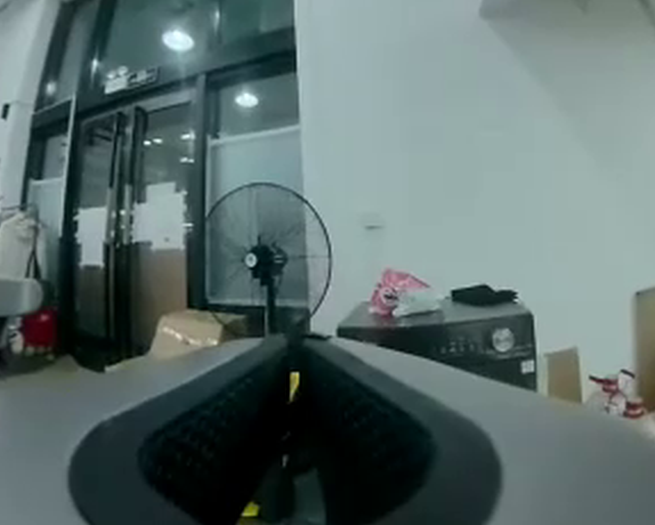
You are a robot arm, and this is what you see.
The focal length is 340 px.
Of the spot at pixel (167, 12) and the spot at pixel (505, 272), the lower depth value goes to the spot at pixel (505, 272).
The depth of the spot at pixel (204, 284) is 8.3 feet.
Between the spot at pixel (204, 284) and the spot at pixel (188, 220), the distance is 1.7 feet.
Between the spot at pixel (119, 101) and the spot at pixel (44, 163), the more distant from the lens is the spot at pixel (44, 163).
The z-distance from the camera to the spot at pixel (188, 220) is 8.3 feet.
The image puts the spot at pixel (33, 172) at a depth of 10.2 feet.
